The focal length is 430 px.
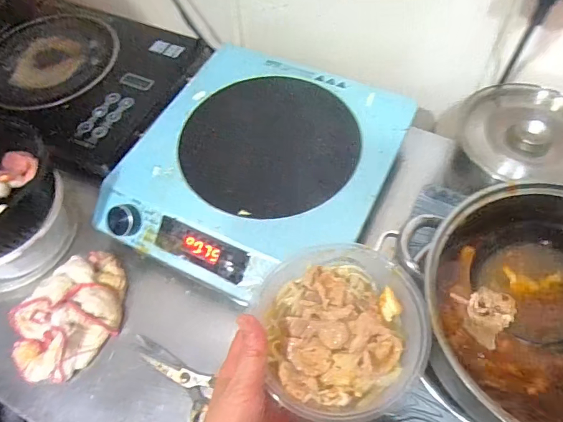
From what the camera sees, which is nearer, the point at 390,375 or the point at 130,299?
the point at 390,375

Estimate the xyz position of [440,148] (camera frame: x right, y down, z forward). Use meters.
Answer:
(0.237, -0.093, 0.633)

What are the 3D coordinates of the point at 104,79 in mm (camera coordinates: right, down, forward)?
(-271, -202, 653)

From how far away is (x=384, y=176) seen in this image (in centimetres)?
53.8

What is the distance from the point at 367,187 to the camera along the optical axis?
0.526 metres

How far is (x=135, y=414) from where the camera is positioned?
0.475 metres

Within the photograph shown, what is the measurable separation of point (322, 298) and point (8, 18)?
2.418 ft

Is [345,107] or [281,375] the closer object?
[281,375]

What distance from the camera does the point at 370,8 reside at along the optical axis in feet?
2.410

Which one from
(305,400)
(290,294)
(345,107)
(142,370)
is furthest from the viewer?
(345,107)

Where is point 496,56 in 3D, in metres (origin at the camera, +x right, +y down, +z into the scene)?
(0.293, -0.211, 0.582)

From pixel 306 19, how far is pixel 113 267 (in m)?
0.526

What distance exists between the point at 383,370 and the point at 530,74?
459 mm

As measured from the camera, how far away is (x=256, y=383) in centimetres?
31.4

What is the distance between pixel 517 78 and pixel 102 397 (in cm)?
66.2

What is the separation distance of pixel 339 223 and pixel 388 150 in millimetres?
126

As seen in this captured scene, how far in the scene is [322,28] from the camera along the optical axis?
0.753m

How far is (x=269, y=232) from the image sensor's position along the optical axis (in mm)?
514

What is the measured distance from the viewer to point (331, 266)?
38.4 cm

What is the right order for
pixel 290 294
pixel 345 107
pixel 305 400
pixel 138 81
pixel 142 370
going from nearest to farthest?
pixel 305 400
pixel 290 294
pixel 142 370
pixel 345 107
pixel 138 81

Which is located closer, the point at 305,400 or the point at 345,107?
the point at 305,400

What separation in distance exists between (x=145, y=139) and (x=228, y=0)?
30.0 cm

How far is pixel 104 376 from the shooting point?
504 millimetres
